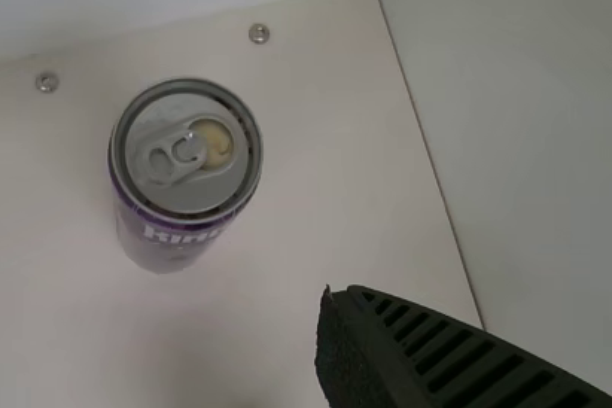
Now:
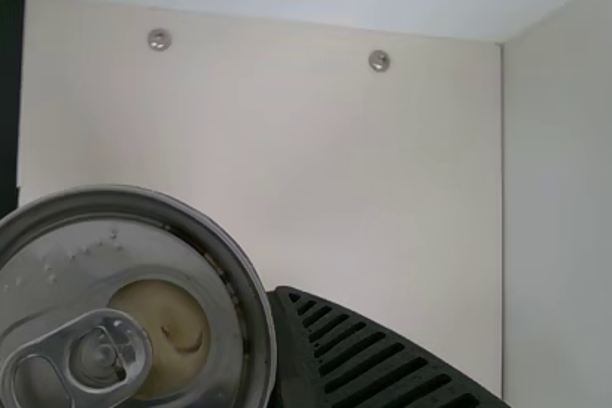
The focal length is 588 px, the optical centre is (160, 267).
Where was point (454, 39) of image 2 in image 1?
out of view
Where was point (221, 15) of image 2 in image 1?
[97, 41]
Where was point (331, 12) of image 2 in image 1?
[196, 5]
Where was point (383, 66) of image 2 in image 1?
[264, 37]
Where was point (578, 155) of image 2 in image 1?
[464, 62]
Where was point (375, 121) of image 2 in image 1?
[272, 90]
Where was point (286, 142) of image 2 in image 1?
hidden
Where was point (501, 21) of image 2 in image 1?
out of view
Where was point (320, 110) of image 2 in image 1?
hidden
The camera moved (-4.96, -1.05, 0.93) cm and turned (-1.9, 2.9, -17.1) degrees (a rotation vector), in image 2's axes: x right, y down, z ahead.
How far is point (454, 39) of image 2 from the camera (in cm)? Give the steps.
Same point in image 1: out of view, so can't triangulate
Depth by eye ≈ 37.4 cm
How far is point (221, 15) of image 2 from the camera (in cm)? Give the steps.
Same point in image 1: (97, 41)
Lens distortion: small
Without the rotation = (97, 41) rotated by (1.9, -2.9, 17.1) degrees = (140, 4)
Shift in x = 140 − 221 = -81 px
Pixels from centre = 140 − 160 = -20 px
Depth = (focal length × move right − pixels from centre × move ahead) ÷ shift = (588 × (-4.96) − (-20) × 0.93) ÷ (-81) = (-2916.48 − (-18.6)) ÷ (-81) = -2897.88 ÷ (-81) = 35.8 cm
